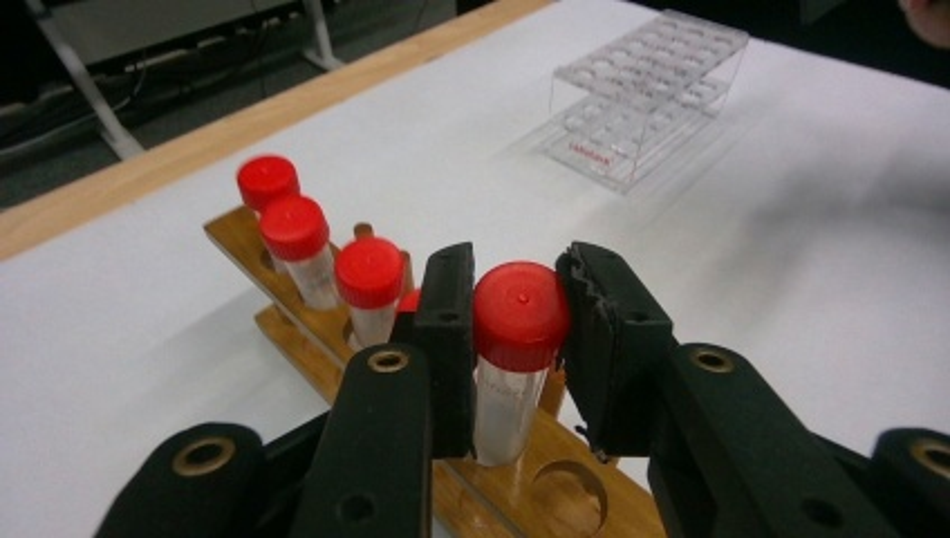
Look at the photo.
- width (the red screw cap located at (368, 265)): 2 cm.
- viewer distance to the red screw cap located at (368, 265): 14 cm.
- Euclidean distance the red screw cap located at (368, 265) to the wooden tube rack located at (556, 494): 9 cm.
